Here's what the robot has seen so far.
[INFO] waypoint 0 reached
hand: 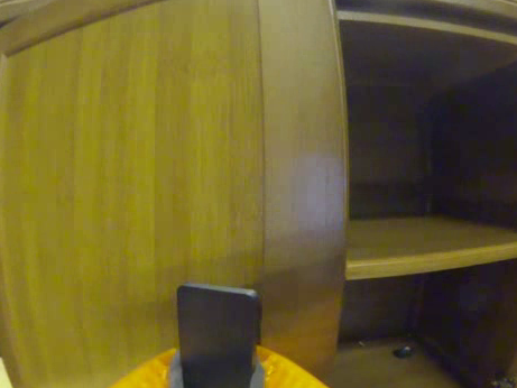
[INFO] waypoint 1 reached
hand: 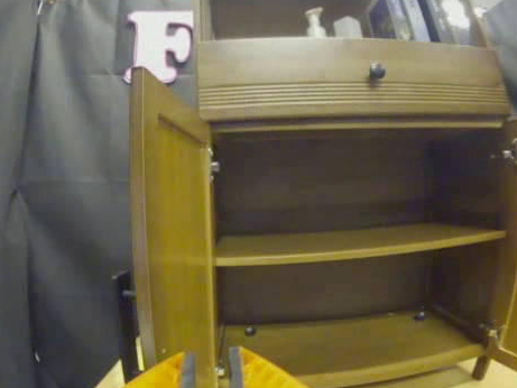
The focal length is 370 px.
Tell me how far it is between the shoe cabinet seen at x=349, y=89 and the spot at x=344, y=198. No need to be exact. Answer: 41 cm.
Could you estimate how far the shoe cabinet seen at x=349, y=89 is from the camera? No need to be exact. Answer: 56 cm.
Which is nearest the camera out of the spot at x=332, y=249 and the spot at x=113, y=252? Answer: The spot at x=332, y=249.
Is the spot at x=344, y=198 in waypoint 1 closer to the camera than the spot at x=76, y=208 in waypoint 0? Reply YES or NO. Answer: NO.
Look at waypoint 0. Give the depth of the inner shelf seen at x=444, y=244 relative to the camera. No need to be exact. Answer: 33 cm.
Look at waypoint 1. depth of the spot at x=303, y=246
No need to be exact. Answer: 65 cm.
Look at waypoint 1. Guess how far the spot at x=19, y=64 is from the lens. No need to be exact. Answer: 94 cm.
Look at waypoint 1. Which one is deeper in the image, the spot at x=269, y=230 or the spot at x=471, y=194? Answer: The spot at x=269, y=230.
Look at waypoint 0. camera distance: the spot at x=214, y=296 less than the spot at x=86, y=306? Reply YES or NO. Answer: YES.
